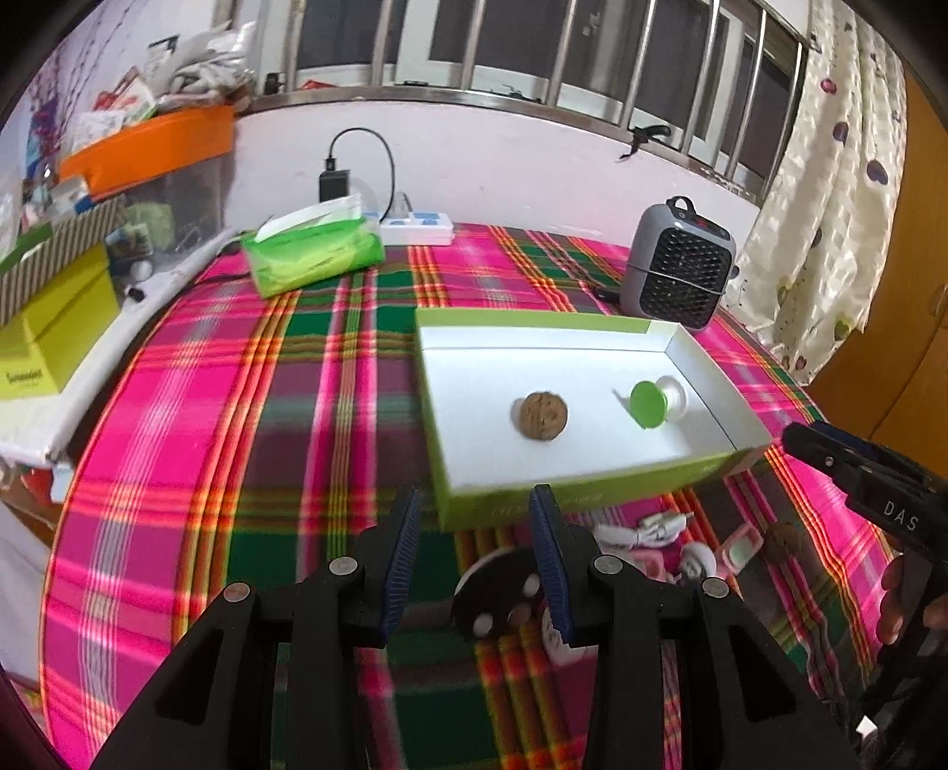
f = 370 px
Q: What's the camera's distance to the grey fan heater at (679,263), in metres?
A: I'd say 0.300 metres.
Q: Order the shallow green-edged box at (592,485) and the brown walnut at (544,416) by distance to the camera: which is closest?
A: The shallow green-edged box is nearer the lens.
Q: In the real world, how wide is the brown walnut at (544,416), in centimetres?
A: About 2.8 centimetres.
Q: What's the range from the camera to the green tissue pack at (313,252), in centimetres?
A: The camera is 30.6 centimetres from the green tissue pack at (313,252).
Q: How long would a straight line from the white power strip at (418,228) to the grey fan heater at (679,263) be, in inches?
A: Around 11.9 inches, point to point.
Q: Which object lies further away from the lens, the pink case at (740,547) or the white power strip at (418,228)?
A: The white power strip sits farther back.
